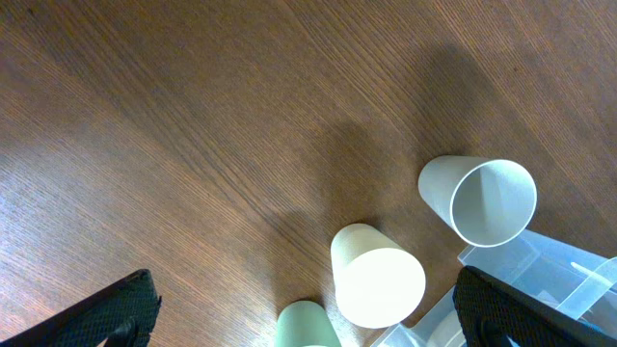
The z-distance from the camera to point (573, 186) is 14in.
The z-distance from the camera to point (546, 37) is 13in.
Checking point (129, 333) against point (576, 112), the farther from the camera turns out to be point (576, 112).
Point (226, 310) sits 14in from the camera.
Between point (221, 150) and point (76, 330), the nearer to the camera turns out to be point (76, 330).
